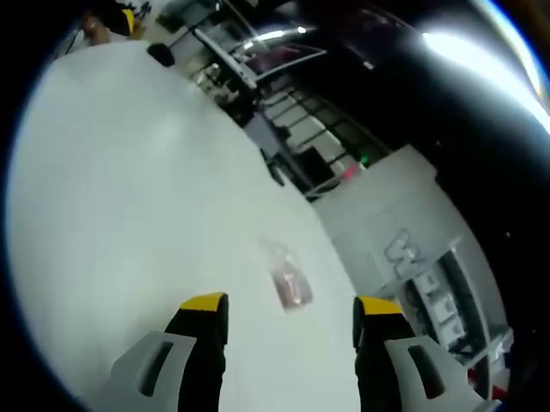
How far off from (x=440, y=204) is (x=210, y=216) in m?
3.07

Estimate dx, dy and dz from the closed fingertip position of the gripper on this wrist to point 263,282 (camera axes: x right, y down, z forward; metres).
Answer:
(-0.041, 0.033, 0.093)

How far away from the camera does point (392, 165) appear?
2570 mm

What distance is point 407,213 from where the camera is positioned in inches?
89.68

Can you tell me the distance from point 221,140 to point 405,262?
2.62 m

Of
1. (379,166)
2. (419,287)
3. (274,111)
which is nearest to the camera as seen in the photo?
(419,287)

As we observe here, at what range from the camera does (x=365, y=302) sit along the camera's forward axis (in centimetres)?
9.1

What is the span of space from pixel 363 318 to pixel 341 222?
8.966 ft

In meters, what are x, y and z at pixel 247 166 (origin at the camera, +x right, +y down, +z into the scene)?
(-0.097, -0.119, 0.434)

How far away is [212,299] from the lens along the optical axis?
0.290 feet

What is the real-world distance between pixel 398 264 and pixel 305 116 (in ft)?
14.02

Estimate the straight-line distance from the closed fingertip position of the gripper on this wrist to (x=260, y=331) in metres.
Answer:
0.08

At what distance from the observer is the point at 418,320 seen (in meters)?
1.66

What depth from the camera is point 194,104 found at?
1.109 ft

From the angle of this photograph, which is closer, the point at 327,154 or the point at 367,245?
the point at 367,245

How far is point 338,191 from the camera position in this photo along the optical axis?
9.356ft

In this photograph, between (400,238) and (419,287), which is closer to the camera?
(419,287)

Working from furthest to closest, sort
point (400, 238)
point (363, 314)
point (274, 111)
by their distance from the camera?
point (274, 111) → point (400, 238) → point (363, 314)

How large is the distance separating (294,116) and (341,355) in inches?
210.80

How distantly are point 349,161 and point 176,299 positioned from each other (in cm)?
399.5

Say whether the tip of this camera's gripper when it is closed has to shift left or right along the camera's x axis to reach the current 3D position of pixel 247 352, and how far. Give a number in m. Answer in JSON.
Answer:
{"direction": "left", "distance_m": 0.046}

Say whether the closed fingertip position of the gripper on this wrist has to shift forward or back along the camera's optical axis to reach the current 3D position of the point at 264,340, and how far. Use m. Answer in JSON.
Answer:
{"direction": "forward", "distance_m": 0.027}

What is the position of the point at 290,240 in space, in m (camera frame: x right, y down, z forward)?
(0.008, 0.060, 0.403)

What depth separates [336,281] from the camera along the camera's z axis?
0.57 meters

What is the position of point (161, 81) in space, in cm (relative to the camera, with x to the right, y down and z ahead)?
(-26.2, -28.1, 23.7)

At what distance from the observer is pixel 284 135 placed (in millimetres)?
2558
